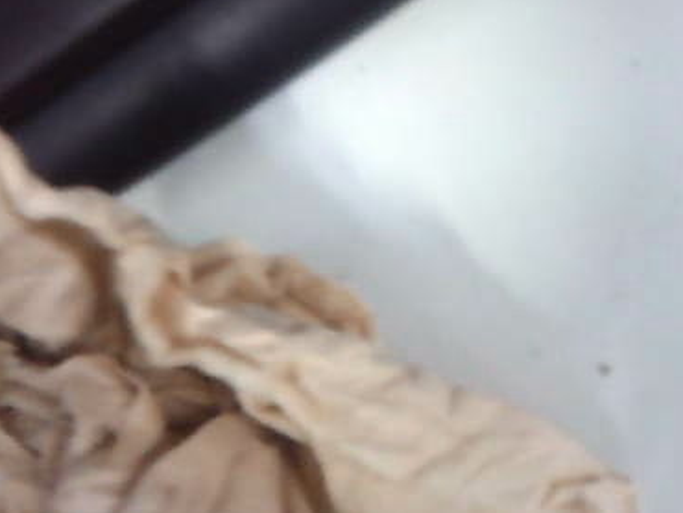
<question>What depth does the camera see the spot at (39, 78) at in inches? Roughly is fine.</question>
<answer>4</answer>
<question>What's the camera depth reading for the spot at (141, 262) in inches? Roughly is fine.</question>
<answer>4</answer>
<question>how far between the crumpled tan-brown paper ball at (207, 477) and the spot at (220, 2)
I need it in inches. Roughly is fine.</question>
<answer>2</answer>
<question>Estimate the camera's range to the spot at (220, 2). I need it in inches. Roughly is fine.</question>
<answer>4</answer>
<question>How far apart are the spot at (111, 104) and the spot at (656, 179) in real space, point to point in inches? Roughly is fine.</question>
<answer>3</answer>
